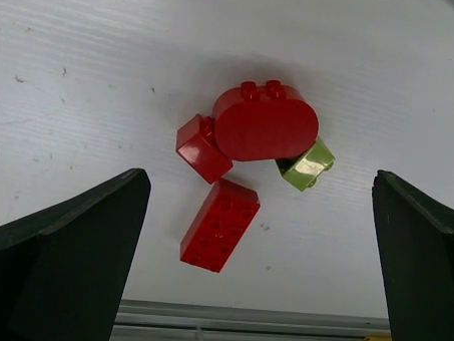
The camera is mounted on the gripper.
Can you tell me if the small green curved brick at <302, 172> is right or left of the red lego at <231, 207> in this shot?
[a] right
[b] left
a
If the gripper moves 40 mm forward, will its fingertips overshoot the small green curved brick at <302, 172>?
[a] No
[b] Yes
a
